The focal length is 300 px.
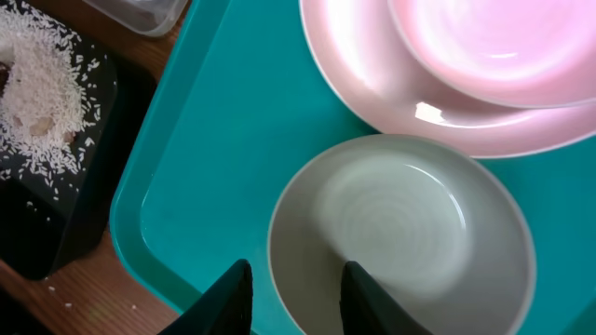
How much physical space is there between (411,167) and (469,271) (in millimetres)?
65

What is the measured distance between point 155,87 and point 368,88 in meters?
0.156

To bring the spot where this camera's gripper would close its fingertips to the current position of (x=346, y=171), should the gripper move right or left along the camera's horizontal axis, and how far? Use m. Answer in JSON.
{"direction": "right", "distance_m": 0.031}

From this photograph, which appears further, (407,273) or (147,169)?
(147,169)

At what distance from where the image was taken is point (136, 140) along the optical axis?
21.5 cm

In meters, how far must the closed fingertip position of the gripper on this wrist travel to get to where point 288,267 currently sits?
0.075

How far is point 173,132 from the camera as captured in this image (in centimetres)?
22.5

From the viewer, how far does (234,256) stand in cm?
22.0

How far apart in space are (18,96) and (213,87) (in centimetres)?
18.2

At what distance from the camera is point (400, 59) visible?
16.8 cm

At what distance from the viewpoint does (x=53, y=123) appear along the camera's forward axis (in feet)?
0.821

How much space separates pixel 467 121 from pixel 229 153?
0.488ft

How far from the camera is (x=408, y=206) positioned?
0.579 ft

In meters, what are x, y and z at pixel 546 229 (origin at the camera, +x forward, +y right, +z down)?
(0.164, 0.138, 0.035)

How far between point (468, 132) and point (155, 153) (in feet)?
0.679

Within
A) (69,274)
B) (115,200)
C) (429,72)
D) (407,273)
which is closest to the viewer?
(429,72)

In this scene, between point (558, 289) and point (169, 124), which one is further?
point (169, 124)

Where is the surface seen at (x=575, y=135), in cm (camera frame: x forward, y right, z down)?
(13.6, 12.8, -1.4)

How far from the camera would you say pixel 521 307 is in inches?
5.37

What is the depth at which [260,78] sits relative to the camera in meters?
0.203

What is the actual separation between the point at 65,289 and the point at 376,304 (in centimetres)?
32.3

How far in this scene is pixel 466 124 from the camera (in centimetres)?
15.9

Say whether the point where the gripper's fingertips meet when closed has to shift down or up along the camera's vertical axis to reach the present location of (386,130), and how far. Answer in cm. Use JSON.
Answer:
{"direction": "up", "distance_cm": 5.4}

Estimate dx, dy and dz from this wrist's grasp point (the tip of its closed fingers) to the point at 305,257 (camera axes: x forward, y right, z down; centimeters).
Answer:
(8.4, 0.6, 1.9)

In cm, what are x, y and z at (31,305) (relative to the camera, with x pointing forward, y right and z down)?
(29.2, -25.7, 13.6)

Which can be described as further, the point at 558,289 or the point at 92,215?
the point at 92,215

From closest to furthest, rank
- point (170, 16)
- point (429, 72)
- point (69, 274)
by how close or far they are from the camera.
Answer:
point (429, 72)
point (170, 16)
point (69, 274)
